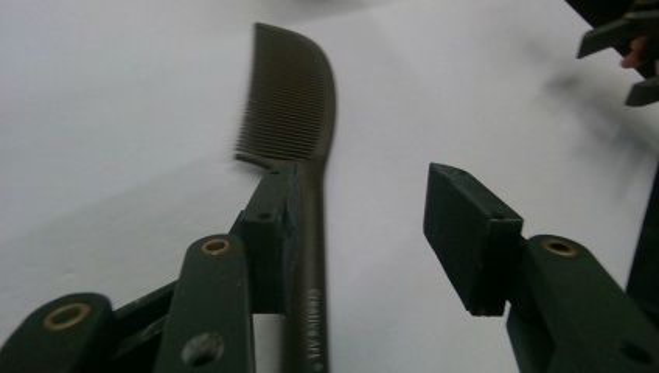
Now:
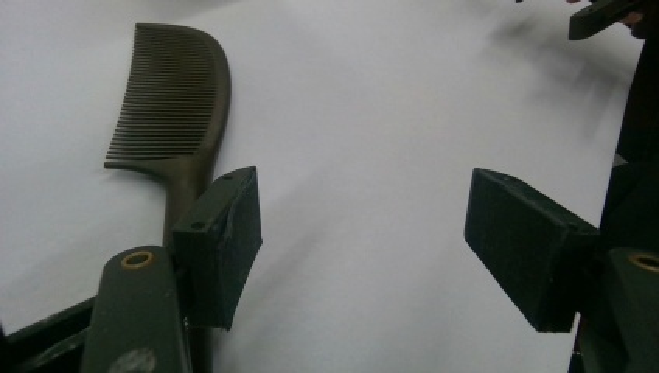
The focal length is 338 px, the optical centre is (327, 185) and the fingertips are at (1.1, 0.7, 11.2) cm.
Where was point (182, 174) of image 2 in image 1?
[300, 177]
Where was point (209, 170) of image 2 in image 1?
[321, 177]
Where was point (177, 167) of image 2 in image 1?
[295, 169]
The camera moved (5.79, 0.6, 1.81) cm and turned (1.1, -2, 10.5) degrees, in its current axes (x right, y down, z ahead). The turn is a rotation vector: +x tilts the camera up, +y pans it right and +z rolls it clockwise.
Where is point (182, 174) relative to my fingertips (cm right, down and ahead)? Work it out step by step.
Match in image 1: (300, 177)
Lens distortion: small
With the camera's turn undone = (300, 177) rotated by (-1.1, 2, -10.5) degrees = (311, 187)
Disparity in x = 311 - 182 = 129 px
Pixels from centre = 311 - 327 = -16 px
Depth = (focal length * move right - pixels from centre * move ahead) / disparity = (338 * 5.79 - (-16) * 1.81) / 129 = (1957.02 - (-28.96)) / 129 = 1985.98 / 129 = 15.4 cm
Right of the camera = (x - centre x) * depth / focal length = (182 - 327) * 15.4 / 338 = -6.6 cm
Down from the camera = (y - centre y) * depth / focal length = (174 - 185) * 15.4 / 338 = -0.5 cm
Offset = (right, down, depth) - fingertips = (-6.6, -0.5, 15.4) - (1.1, 0.7, 11.2) = (-7.7, -1.2, 4.2) cm
Between the fingers? no
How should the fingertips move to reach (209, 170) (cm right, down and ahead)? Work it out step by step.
Match in image 1: (321, 177)
Lens distortion: small
With the camera's turn undone = (321, 177) rotated by (-1.1, 2, -10.5) degrees = (332, 184)
Disparity in x = 332 - 209 = 123 px
Pixels from centre = 332 - 327 = 5 px
Depth = (focal length * move right - pixels from centre * move ahead) / disparity = (338 * 5.79 - 5 * 1.81) / 123 = (1957.02 - 9.05) / 123 = 1947.97 / 123 = 15.8 cm
Right of the camera = (x - centre x) * depth / focal length = (209 - 327) * 15.8 / 338 = -5.5 cm
Down from the camera = (y - centre y) * depth / focal length = (170 - 185) * 15.8 / 338 = -0.7 cm
Offset = (right, down, depth) - fingertips = (-5.5, -0.7, 15.8) - (1.1, 0.7, 11.2) = (-6.6, -1.4, 4.6) cm
Between the fingers? no
